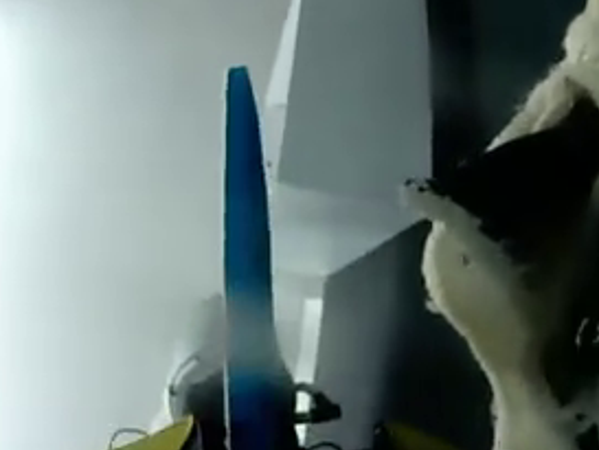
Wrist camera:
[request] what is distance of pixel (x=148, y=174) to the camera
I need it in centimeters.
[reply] 163.2
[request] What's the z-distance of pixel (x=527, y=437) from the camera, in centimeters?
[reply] 16.1
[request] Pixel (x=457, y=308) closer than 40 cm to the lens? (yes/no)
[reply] yes
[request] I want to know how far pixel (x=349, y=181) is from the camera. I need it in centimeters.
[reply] 39.7
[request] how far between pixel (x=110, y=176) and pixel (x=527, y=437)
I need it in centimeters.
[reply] 166.8
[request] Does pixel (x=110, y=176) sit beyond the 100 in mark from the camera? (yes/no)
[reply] no
